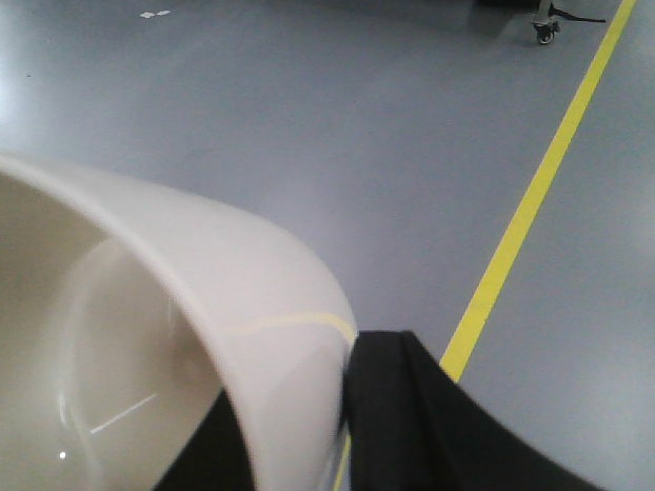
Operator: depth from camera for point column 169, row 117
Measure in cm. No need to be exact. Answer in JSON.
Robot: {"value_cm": 196}
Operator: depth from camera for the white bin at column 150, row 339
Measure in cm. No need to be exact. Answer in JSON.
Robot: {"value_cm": 16}
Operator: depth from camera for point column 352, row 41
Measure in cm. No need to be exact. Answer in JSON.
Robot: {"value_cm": 224}
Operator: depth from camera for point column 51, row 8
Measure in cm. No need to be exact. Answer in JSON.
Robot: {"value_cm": 273}
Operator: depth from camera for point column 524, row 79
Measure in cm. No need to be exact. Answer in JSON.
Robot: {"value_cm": 194}
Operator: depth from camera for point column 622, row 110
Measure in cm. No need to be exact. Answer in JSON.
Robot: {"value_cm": 178}
